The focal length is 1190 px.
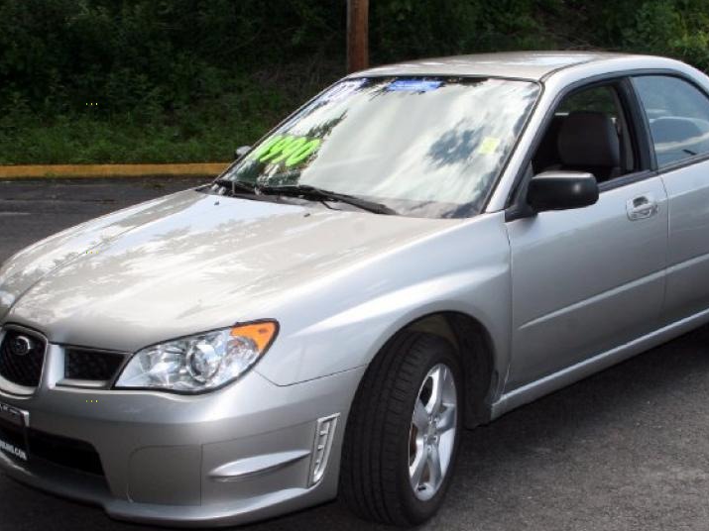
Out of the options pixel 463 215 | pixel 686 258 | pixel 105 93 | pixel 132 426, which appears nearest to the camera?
pixel 132 426

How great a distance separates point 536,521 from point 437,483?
15.1 inches

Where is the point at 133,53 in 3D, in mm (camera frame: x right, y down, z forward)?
(-3001, -2875, 16351)

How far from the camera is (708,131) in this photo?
19.5ft

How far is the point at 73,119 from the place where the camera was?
15.9 m

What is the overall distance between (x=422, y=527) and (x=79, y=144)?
11.5 m

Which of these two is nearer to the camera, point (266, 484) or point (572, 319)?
point (266, 484)

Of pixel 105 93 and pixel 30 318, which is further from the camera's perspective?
pixel 105 93

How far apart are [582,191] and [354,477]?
1415 mm

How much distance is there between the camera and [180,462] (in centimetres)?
366

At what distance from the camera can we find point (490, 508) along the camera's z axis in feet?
14.5

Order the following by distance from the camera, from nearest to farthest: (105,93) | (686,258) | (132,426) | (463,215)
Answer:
1. (132,426)
2. (463,215)
3. (686,258)
4. (105,93)

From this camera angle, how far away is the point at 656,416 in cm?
539

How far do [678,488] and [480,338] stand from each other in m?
0.97

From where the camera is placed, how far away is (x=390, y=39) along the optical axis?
1590cm

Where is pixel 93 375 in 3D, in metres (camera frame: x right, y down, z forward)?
(-0.83, 0.35, 3.83)

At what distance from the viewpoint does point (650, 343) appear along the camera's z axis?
547 cm

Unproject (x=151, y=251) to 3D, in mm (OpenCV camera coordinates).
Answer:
(-752, -53, 4440)

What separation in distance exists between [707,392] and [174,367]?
3.01 metres

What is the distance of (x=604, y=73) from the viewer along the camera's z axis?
5409 millimetres

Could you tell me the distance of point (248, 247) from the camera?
435cm

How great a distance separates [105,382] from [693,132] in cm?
335
